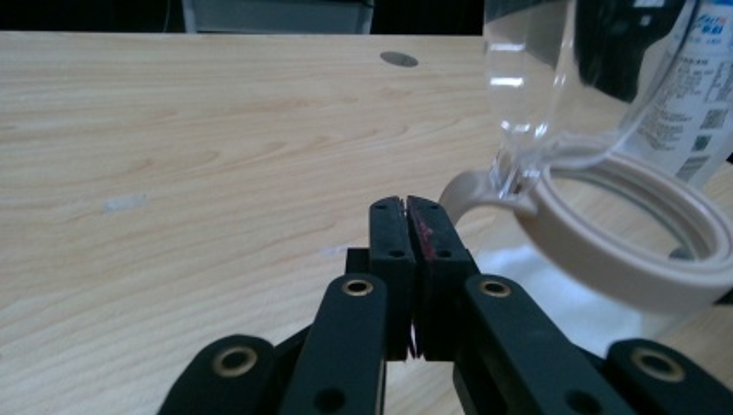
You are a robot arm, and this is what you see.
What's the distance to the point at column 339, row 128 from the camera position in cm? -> 32.2 centimetres
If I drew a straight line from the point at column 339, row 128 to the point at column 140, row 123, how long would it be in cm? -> 15.1 centimetres
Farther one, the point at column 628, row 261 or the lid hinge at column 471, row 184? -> the lid hinge at column 471, row 184
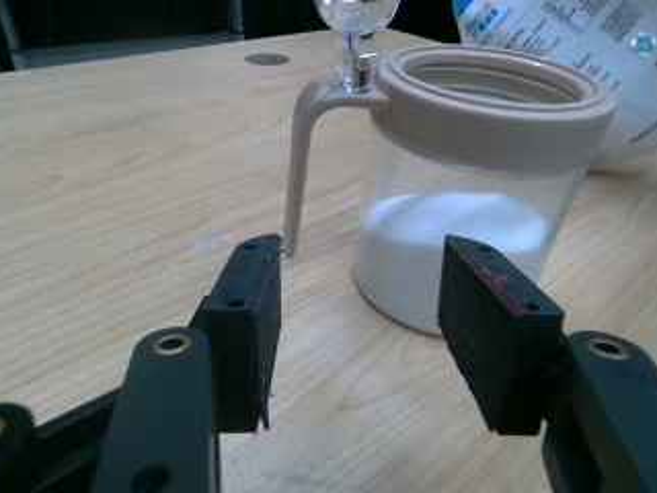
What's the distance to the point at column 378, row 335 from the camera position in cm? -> 17.9 centimetres
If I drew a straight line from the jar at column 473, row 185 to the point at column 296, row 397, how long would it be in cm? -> 9.2 centimetres
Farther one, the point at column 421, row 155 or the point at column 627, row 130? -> the point at column 627, row 130
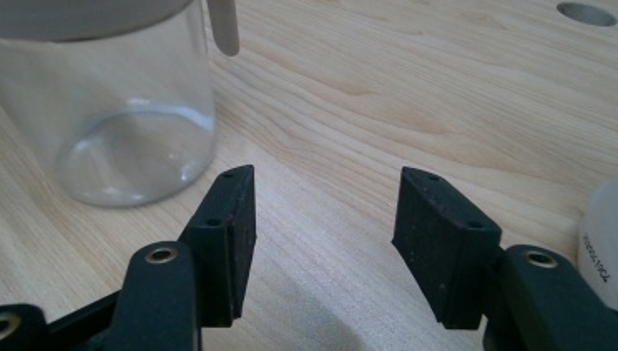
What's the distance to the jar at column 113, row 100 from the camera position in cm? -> 12.4 centimetres
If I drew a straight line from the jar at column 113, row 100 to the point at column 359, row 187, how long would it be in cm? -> 10.8 centimetres
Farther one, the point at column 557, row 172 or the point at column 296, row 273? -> the point at column 557, row 172
